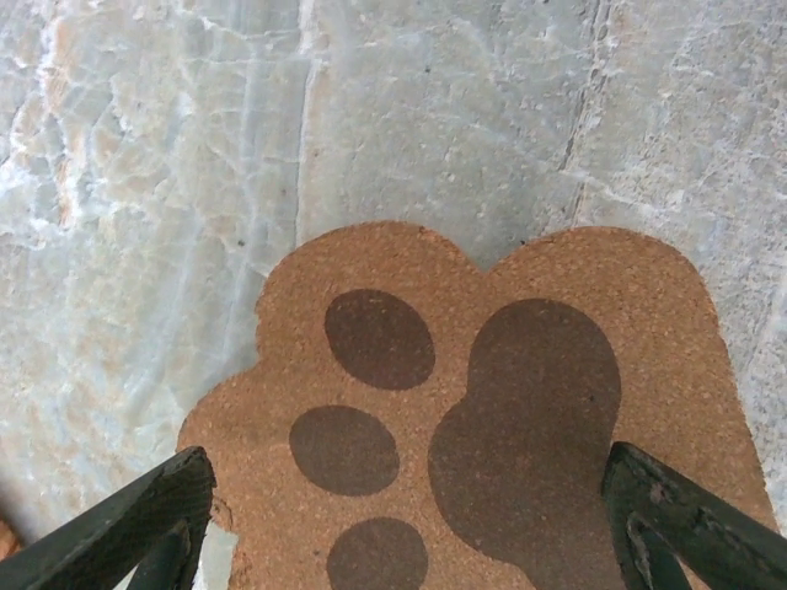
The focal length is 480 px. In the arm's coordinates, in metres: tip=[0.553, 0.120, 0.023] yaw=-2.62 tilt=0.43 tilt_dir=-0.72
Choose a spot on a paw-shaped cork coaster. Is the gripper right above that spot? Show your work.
Paw-shaped cork coaster: pixel (492, 407)
Where the gripper would land: (414, 455)
Error right in the picture ~ 0.017 m
Error up in the picture ~ 0.011 m
Picture right, in the arm's axes = (cos(yaw), sin(yaw)) = (cos(-2.62), sin(-2.62)) = (-0.867, -0.498)
Picture up, in the arm's axes = (-sin(yaw), cos(yaw)) = (0.498, -0.867)
Move = error right * picture right + error up * picture up = 0.017 * (-0.867, -0.498) + 0.011 * (0.498, -0.867) = (-0.009, -0.018) m
Target = tip + move = (0.553, 0.120) + (-0.009, -0.018) = (0.544, 0.102) m
Length of the move = sqrt((-0.009)**2 + (-0.018)**2) = 0.02012 m
Lined up (within 0.02 m)? 0.02012 >= 0.02, so no
